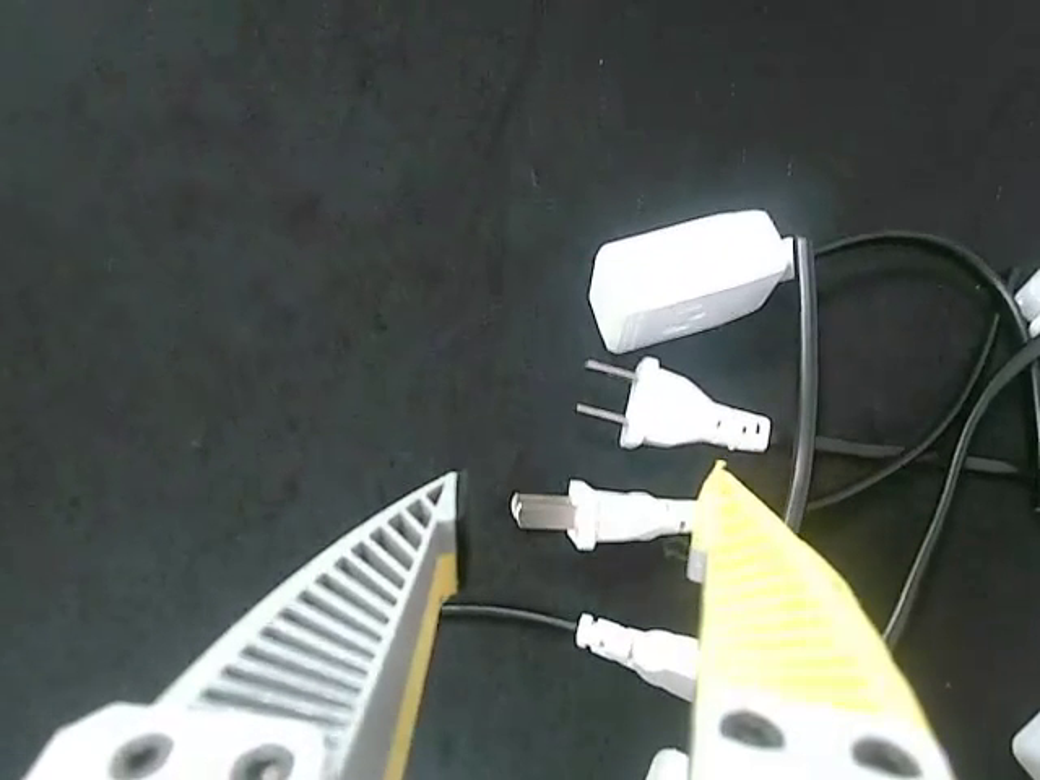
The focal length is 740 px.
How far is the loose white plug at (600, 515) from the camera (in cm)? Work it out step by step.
Actual size ≈ 1.5 cm
Edges: (595, 547), (605, 489)
Size in pixels = √((605 - 595)² + (547 - 489)²) = 59 px
Depth = focal length · actual size / size in pixels = 740 · 1.5 / 59 = 18.8 cm
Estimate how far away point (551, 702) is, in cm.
18.2
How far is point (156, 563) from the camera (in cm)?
19.6
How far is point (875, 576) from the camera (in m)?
0.19
